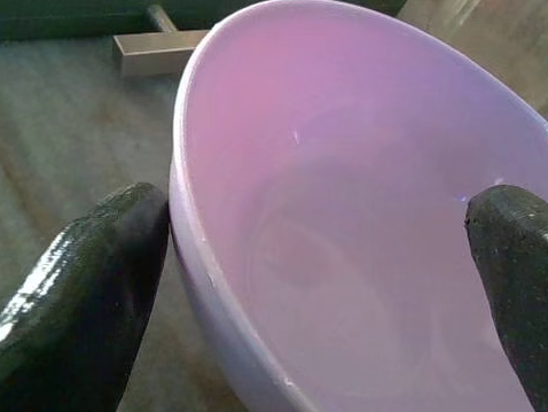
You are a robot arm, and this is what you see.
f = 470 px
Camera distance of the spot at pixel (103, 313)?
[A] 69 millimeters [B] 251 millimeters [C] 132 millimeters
[A]
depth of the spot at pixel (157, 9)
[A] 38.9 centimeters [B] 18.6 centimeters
[B]
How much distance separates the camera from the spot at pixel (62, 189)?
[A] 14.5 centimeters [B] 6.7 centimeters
[A]
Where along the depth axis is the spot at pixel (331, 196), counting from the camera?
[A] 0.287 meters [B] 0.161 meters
[B]
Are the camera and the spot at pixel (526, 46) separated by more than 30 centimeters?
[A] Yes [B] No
[B]
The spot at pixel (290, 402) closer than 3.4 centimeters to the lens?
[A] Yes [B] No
[B]
